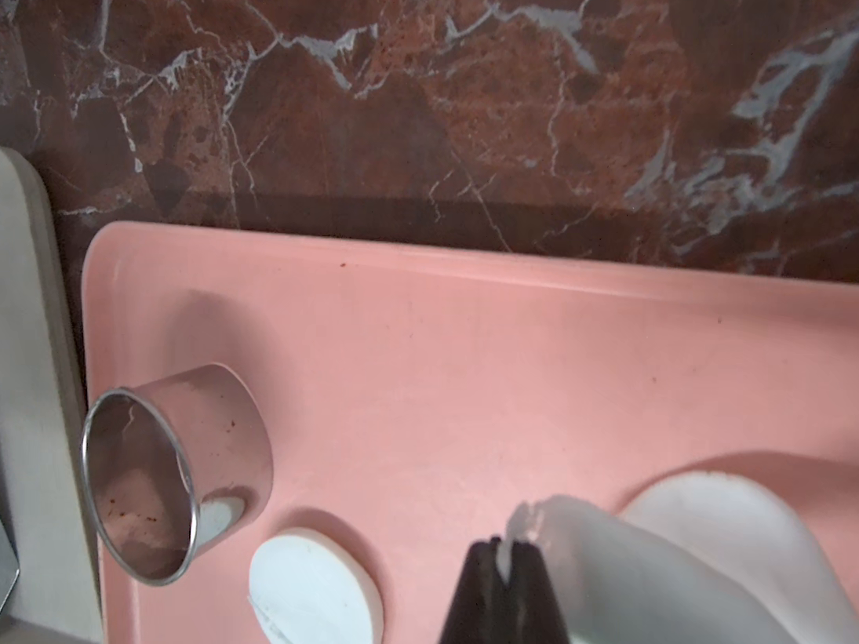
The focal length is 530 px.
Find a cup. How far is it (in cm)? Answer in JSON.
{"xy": [164, 420], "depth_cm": 18.8}
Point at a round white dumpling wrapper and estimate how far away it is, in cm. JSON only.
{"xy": [315, 599], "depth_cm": 20.5}
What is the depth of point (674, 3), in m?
0.14
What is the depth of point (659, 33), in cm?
14.1
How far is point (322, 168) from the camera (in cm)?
19.5
